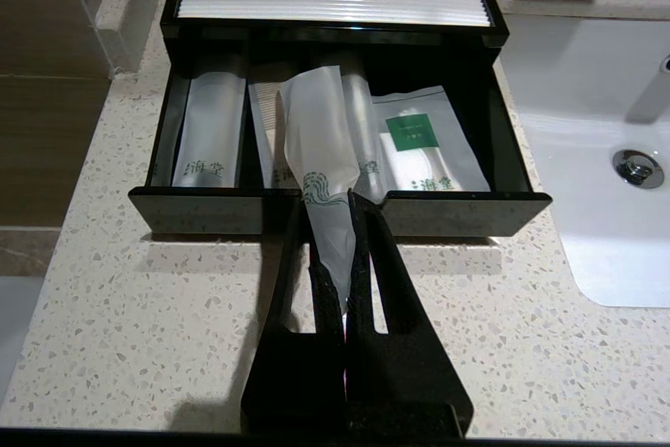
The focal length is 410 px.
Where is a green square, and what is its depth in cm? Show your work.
Location: (409, 126)
Edges: (391, 134), (432, 129)
Apparent size = sqrt((432 - 391)^2 + (134 - 129)^2) = 41 px
Physical size: about 2.8 cm
Distance = focal length * physical size / apparent size = 410 * 2.8 / 41 = 28.0 cm
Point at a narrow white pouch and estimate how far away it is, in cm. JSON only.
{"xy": [434, 165], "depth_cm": 25.0}
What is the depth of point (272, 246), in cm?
24.6
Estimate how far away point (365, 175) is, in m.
0.23
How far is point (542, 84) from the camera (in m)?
0.46
